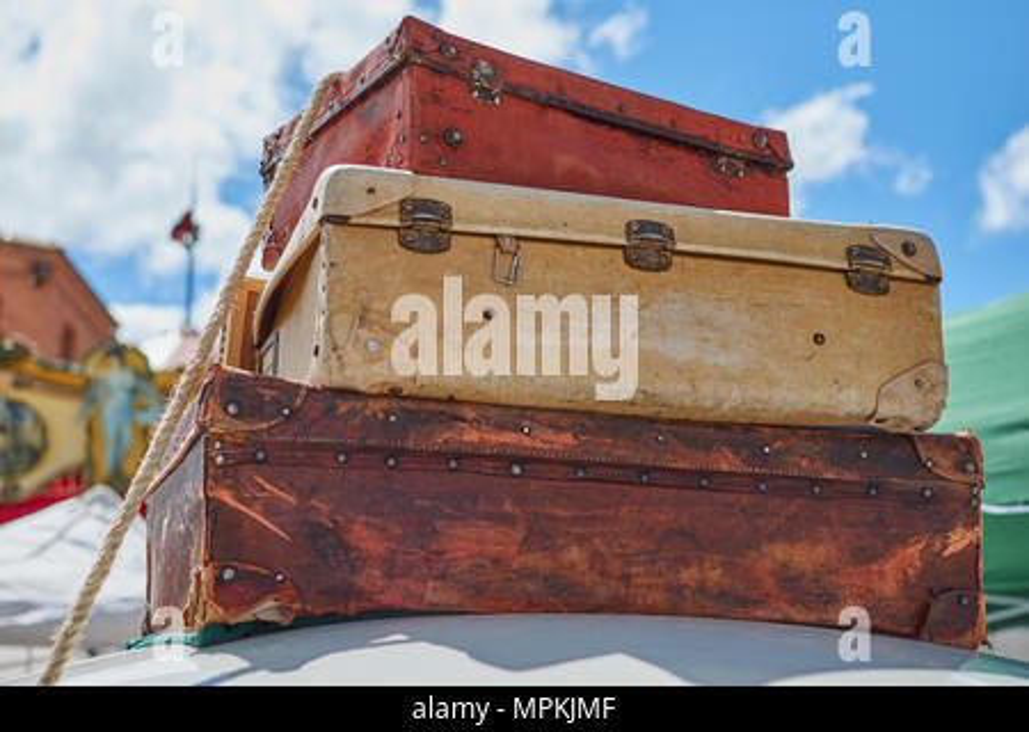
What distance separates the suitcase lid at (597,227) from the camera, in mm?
1128 millimetres.
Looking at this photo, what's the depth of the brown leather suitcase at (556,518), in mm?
1066 millimetres.
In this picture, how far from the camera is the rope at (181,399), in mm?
1045 millimetres.
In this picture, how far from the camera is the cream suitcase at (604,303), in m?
1.123 metres.
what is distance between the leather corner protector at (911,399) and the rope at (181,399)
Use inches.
25.7 inches.
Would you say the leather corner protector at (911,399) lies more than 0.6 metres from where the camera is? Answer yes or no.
Yes.
